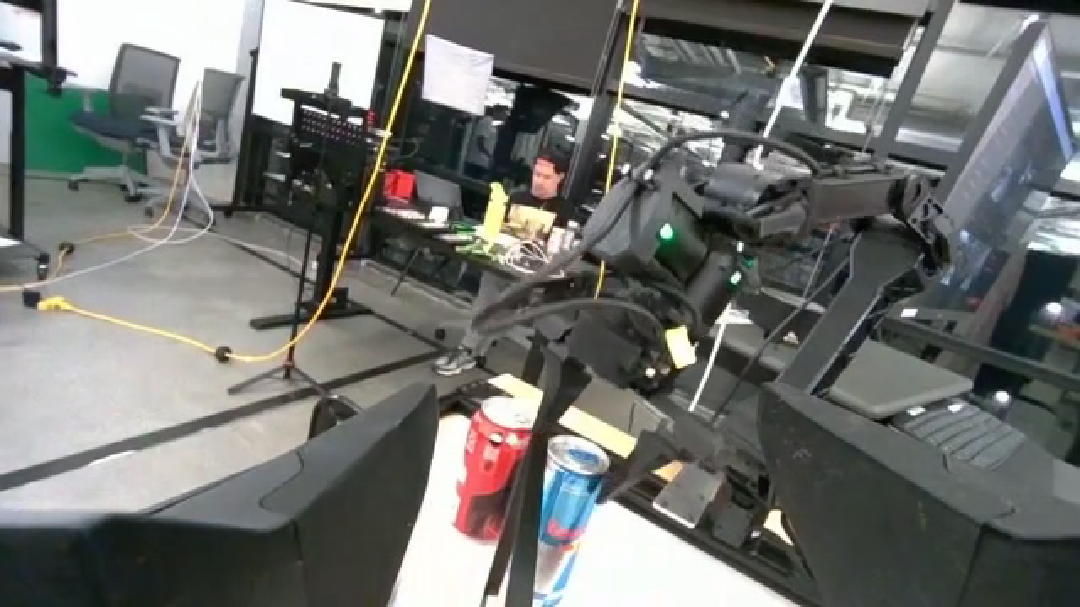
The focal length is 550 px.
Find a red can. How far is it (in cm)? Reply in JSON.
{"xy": [500, 427], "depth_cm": 47.2}
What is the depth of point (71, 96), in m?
4.166
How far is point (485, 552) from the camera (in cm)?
49.4
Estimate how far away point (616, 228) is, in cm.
36.9
